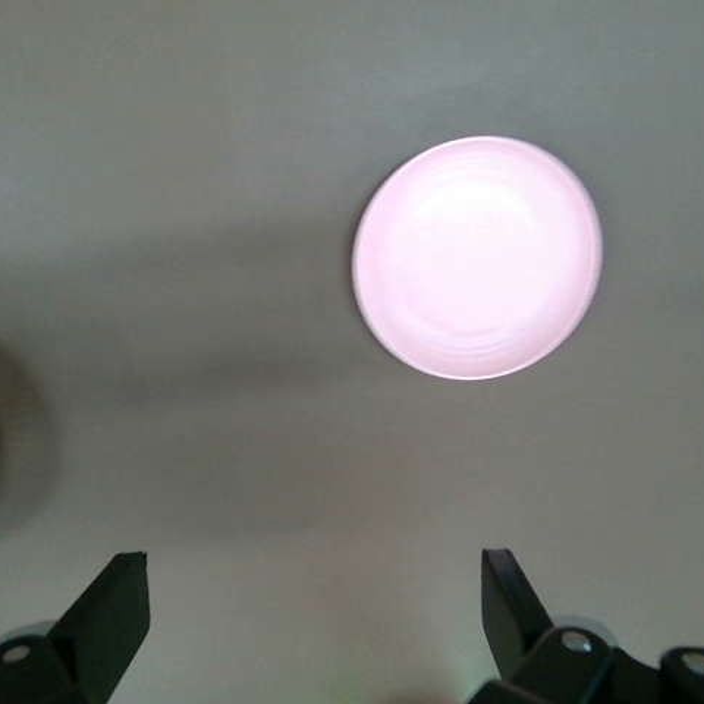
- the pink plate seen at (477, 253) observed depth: 18.6 in.
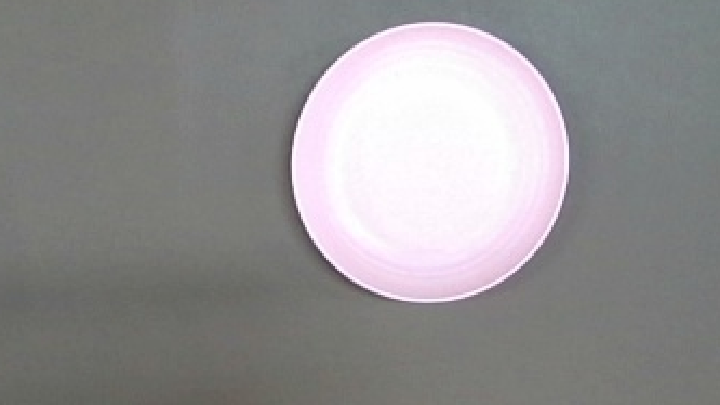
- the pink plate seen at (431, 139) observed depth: 23.9 in.
